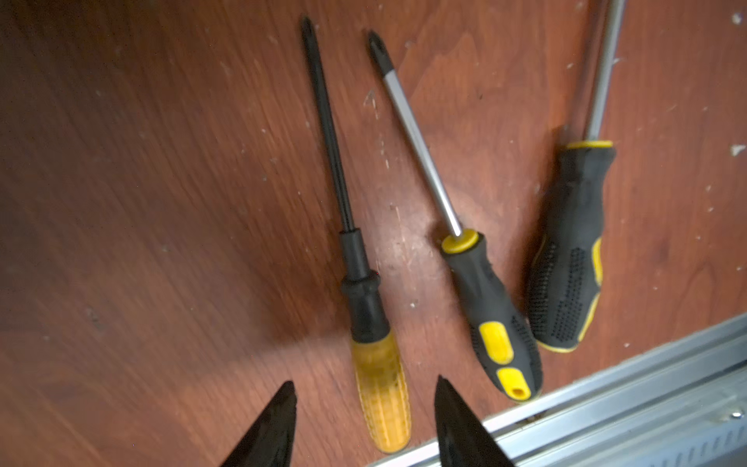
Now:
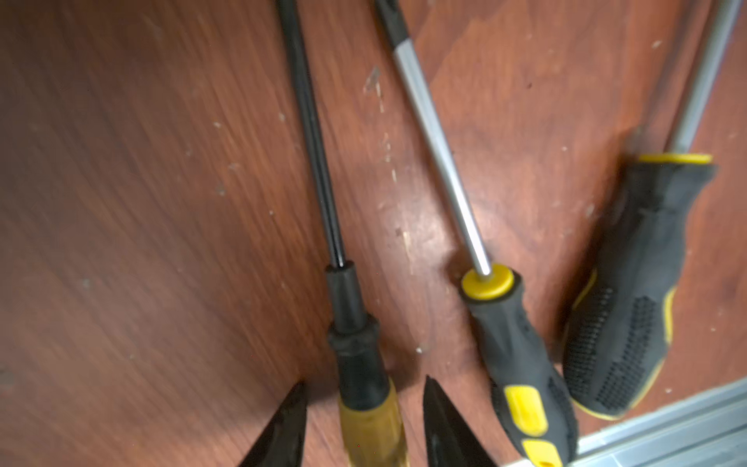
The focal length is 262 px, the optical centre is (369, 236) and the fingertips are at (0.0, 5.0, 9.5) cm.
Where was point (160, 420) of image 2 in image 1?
[209, 364]
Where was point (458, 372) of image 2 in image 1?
[445, 325]
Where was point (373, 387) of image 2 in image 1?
[377, 324]
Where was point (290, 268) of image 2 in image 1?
[312, 236]
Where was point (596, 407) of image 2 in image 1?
[552, 342]
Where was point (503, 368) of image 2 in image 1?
[476, 309]
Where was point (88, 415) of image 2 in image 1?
[156, 360]
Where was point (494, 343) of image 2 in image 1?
[468, 289]
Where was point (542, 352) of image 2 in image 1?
[506, 295]
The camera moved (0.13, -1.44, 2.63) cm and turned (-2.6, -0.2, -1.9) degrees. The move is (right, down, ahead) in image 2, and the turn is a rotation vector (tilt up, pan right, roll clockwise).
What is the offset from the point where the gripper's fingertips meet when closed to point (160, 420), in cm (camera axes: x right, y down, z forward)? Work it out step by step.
Match in image 1: (209, 364)
Lens distortion: small
With the camera's turn undone = (209, 364) rotated by (2.6, 0.2, 1.9) degrees = (210, 344)
Parallax in y = 344 - 420 = -76 px
Pixels from centre = 344 - 236 = 108 px
Depth = (focal length × move down - pixels from centre × move ahead) / parallax = (262 × (-1.44) - 108 × 2.63) / (-76) = (-377.28 - 284.04) / (-76) = -661.32 / (-76) = 8.7 cm
Right of the camera ≈ -7.0 cm
Down from the camera ≈ 5.7 cm
From the fingertips = (right, down, depth) - fingertips = (-7.0, 5.7, 8.7) - (0.0, 5.0, 9.5) = (-7.0, 0.7, -0.8) cm
Between the fingers? no
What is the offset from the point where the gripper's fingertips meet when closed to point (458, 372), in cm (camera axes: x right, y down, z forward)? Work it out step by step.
Match in image 1: (445, 325)
Lens distortion: small
With the camera's turn undone = (445, 325) rotated by (2.6, 0.2, 1.9) degrees = (442, 314)
Parallax in y = 314 - 372 = -58 px
Pixels from centre = 314 - 236 = 78 px
Depth = (focal length × move down - pixels from centre × move ahead) / parallax = (262 × (-1.44) - 78 × 2.63) / (-58) = (-377.28 - 205.14) / (-58) = -582.42 / (-58) = 10.0 cm
Right of the camera ≈ 3.4 cm
Down from the camera ≈ 4.9 cm
From the fingertips = (right, down, depth) - fingertips = (3.4, 4.9, 10.0) - (0.0, 5.0, 9.5) = (3.4, -0.1, 0.5) cm
Between the fingers? maybe
